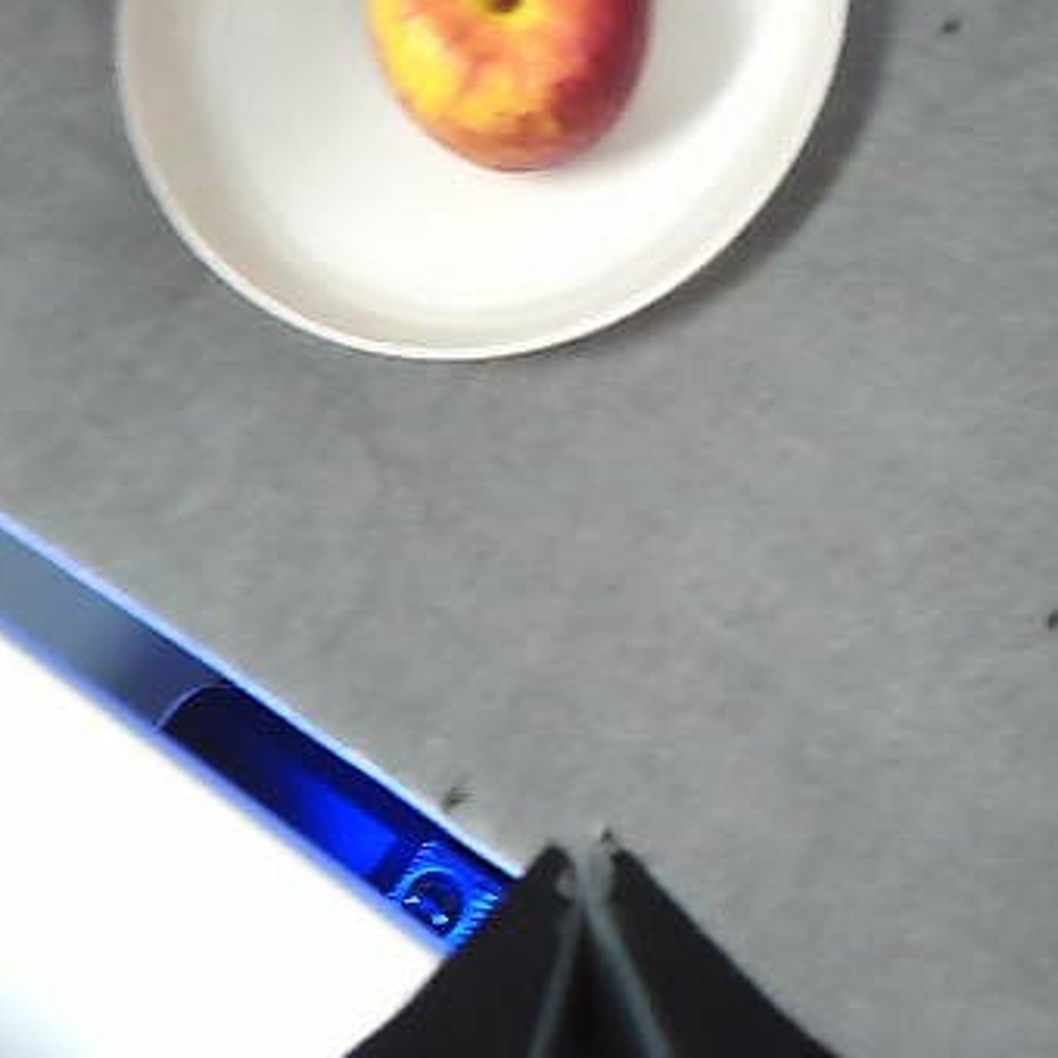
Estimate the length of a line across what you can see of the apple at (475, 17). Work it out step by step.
Actual size ≈ 6.8 cm
Edges: (368, 17), (645, 17)
Apparent size = 645 - 368 = 277 px
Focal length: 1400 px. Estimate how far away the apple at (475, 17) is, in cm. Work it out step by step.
Depth = focal length × actual size / apparent size = 1400 × 6.8 / 277 = 34.4 cm
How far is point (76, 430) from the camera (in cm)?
40.3
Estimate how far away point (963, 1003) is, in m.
0.35
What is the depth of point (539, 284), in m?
0.39
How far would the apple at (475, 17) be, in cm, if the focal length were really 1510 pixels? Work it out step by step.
Depth = focal length × actual size / apparent size = 1510 × 6.8 / 277 = 37.1 cm
